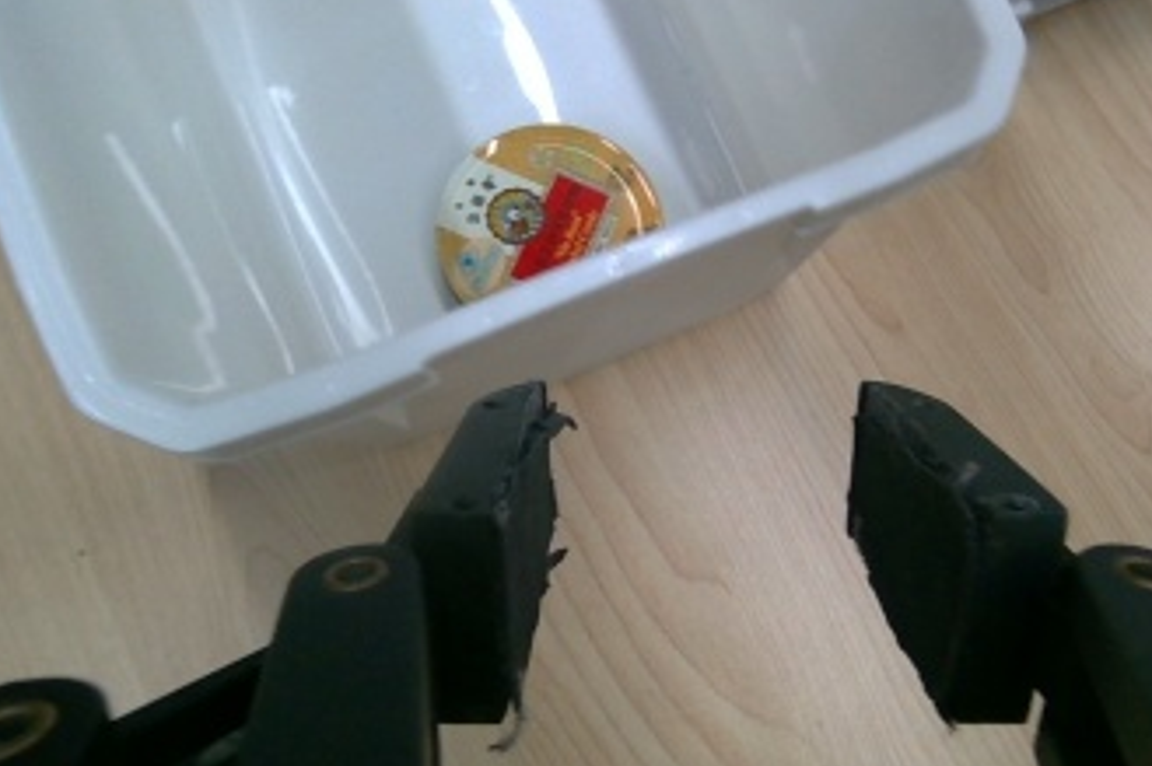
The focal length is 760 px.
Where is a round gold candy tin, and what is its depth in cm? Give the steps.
Position in the image: (547, 197)
Opposite edges: (437, 236), (634, 161)
Size in pixels = √((634 - 437)² + (236 - 161)²) = 211 px
Real size ≈ 6.3 cm
Distance from the camera = focal length × real size / size in pixels = 760 × 6.3 / 211 = 22.7 cm
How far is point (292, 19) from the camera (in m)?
0.260
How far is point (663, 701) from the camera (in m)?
0.240
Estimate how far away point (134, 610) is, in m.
0.232
